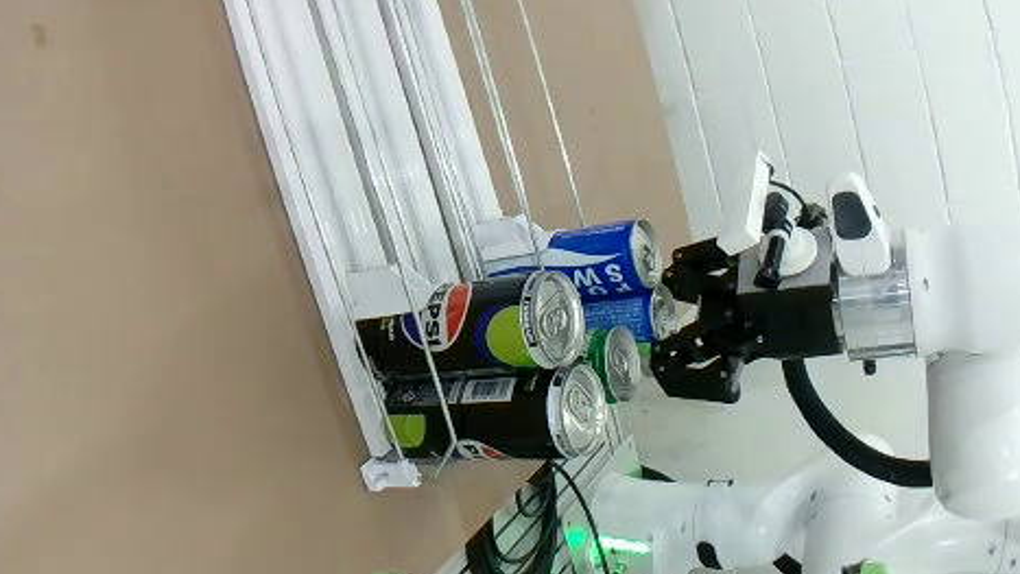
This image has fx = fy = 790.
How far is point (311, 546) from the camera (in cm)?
46.2
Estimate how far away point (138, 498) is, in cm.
36.7
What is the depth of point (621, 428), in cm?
115.0
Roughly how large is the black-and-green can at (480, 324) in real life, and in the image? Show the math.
Physical size ≈ 14.0 cm
Edge pixels: (359, 333), (584, 318)
Apparent size = √((584 − 359)² + (333 − 318)²) = 225 px
